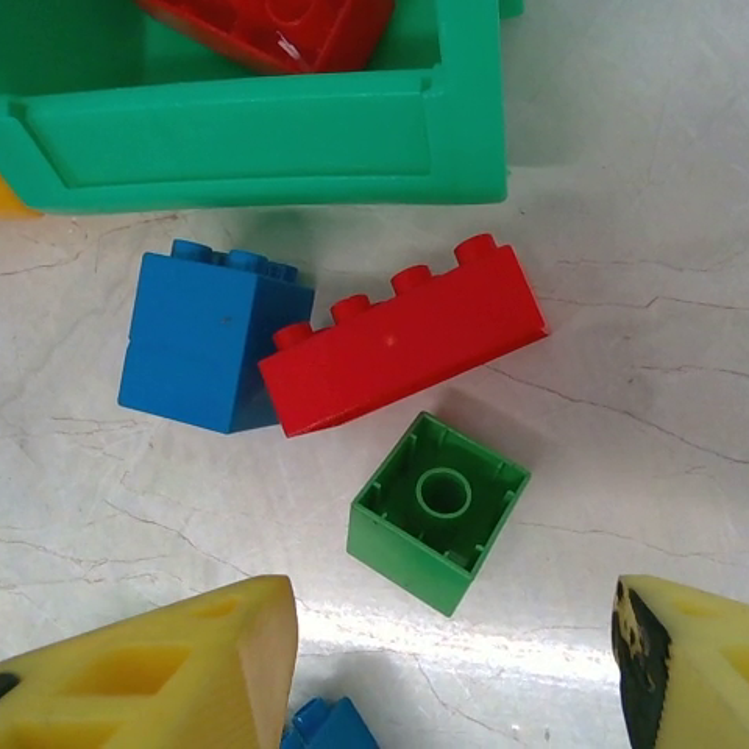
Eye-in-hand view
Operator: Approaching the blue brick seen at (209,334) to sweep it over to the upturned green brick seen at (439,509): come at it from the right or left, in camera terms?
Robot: Left.
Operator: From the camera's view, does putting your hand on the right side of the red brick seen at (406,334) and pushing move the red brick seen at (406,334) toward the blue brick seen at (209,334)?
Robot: Yes.
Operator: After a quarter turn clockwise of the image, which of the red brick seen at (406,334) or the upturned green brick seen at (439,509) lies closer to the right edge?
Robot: The red brick.
